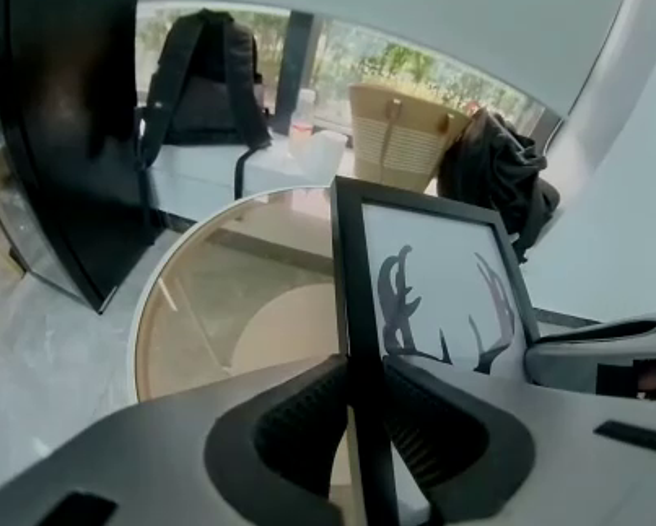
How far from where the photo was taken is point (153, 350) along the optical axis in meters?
0.25

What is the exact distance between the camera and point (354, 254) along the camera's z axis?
128mm

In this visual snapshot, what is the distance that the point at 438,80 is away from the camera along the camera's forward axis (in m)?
0.76

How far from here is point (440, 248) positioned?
0.463ft

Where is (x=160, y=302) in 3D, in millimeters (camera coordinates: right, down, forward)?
(-204, 50, 277)

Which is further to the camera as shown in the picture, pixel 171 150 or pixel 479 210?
pixel 171 150

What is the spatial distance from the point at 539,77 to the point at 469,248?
2.552 feet

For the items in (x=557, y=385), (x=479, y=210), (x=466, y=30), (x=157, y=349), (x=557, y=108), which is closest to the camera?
(x=557, y=385)

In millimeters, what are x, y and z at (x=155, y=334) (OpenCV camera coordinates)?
(-199, 85, 257)

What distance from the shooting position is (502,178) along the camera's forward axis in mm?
477

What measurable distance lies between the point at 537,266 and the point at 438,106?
0.65 m

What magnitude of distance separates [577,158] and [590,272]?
19.29 inches

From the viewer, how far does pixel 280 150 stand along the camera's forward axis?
0.68 metres

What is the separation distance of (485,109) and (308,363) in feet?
2.21

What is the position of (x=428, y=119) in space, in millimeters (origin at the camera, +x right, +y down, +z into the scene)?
(248, -359, 518)

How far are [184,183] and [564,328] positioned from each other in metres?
1.76

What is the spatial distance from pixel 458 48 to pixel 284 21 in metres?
0.52

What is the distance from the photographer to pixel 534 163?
0.46 meters

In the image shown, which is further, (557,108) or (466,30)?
(557,108)

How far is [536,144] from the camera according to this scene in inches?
24.68

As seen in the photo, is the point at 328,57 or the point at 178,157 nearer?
the point at 178,157

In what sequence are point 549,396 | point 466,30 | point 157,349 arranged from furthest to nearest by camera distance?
point 466,30, point 157,349, point 549,396

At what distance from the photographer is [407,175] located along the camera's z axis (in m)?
0.62
